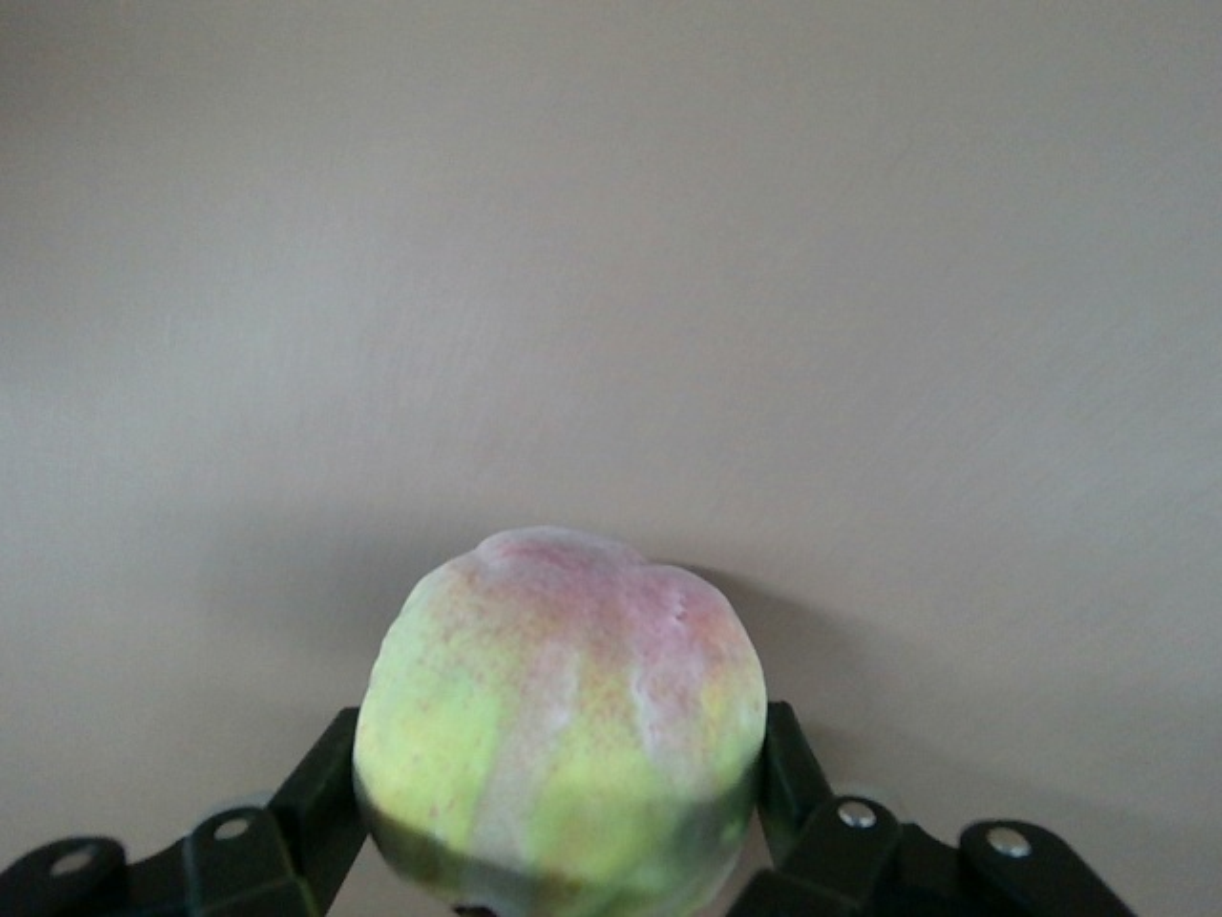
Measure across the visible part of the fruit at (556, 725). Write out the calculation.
Actual size ~ 7.0 cm
Opposite edges: (365, 699), (756, 754)
Size in the image = sqrt((756 - 365)**2 + (754 - 699)**2) = 395 px
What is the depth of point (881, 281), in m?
0.184
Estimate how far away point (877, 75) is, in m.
0.188
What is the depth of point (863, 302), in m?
0.184
